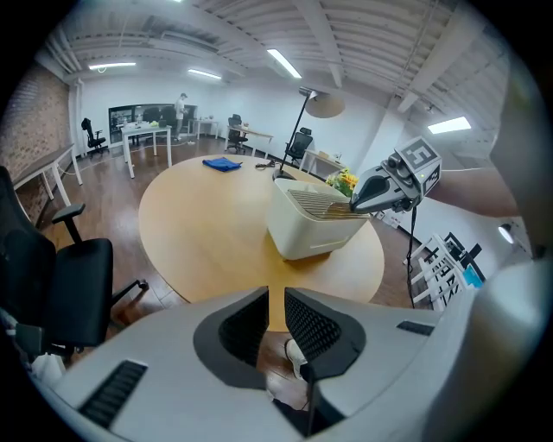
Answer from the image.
Q: Which is nearer to us in this shot, the spot at (341, 131) or the spot at (393, 236)?
A) the spot at (341, 131)
B) the spot at (393, 236)
A: B
Q: I'd like the distance from the camera to the spot at (319, 275).
A) 0.6 meters
B) 1.1 meters
C) 0.3 meters
A: C
Q: Tell me how far into the scene the spot at (184, 231) sits, measured from the camera.
A) 0.3 meters
B) 0.1 meters
A: A
Q: how much behind the spot at (386, 154) is the spot at (288, 110)
A) 0.4 meters
B) 0.7 meters
C) 0.2 meters
D) 0.3 meters
A: B
Q: Along the viewing direction, how far away is the spot at (282, 268), in metres? Roughly is fine.
A: 0.3 meters
Q: From the spot at (386, 154), how far is the spot at (319, 275)?
A) 26.9 meters
B) 7.7 meters
C) 14.4 meters
D) 4.1 meters
A: D
